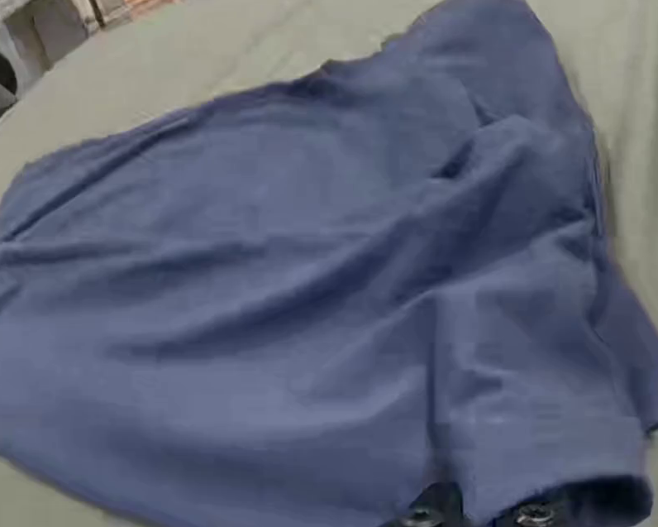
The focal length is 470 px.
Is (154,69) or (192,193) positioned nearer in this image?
(192,193)

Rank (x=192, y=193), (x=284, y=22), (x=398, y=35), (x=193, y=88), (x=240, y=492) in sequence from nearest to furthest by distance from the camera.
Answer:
(x=240, y=492) → (x=192, y=193) → (x=398, y=35) → (x=193, y=88) → (x=284, y=22)

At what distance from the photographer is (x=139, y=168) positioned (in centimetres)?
39.0

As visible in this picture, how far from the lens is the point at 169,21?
3.106 ft

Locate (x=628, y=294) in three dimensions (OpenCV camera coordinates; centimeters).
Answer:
(12.0, 1.2, 16.2)

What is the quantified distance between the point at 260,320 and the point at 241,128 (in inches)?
7.72

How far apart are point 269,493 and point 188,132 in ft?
1.057

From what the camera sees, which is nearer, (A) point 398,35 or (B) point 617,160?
(B) point 617,160

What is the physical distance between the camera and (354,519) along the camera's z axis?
14.9cm

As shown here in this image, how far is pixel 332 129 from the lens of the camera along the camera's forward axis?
30.7 cm

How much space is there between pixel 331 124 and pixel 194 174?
104 millimetres

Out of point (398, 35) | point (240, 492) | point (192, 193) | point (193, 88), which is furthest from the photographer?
point (193, 88)

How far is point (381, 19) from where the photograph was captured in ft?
1.571

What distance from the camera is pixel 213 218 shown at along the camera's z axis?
287 millimetres

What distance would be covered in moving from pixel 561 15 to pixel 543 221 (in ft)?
1.029

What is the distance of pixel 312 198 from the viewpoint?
0.860ft

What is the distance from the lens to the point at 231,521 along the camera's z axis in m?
0.165

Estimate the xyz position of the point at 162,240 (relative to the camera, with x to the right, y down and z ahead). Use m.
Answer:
(-0.106, -0.015, 0.291)

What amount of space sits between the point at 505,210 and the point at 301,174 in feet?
0.411

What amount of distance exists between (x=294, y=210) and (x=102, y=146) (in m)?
0.307

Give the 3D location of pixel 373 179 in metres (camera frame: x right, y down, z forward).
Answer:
(0.023, -0.046, 0.258)

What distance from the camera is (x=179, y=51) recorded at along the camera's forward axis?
2.220 feet

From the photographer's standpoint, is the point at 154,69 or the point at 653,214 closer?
the point at 653,214
